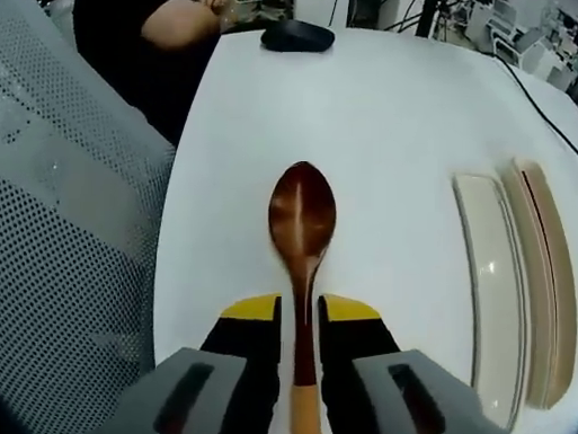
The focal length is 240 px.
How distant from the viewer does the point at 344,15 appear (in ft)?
4.30

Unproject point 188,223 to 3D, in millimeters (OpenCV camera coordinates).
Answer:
(-66, 6, 149)

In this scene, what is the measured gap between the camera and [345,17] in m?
1.33

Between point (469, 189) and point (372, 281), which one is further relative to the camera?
point (469, 189)

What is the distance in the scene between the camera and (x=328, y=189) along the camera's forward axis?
14.0 centimetres

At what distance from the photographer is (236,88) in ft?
0.70

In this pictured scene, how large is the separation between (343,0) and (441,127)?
184.3cm

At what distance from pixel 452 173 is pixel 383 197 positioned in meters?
0.07

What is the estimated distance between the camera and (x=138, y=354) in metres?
0.12

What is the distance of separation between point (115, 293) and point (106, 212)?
0.06 meters

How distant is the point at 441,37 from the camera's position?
1845mm

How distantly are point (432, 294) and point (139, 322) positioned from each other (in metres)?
0.20

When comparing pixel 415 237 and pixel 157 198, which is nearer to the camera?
pixel 415 237

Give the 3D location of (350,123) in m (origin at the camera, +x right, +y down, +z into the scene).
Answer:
(0.052, -0.078, 0.185)

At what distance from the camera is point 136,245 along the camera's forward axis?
0.499ft

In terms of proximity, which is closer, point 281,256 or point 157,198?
point 281,256

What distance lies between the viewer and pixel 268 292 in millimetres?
128

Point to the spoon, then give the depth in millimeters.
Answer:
[302, 222], 131 millimeters
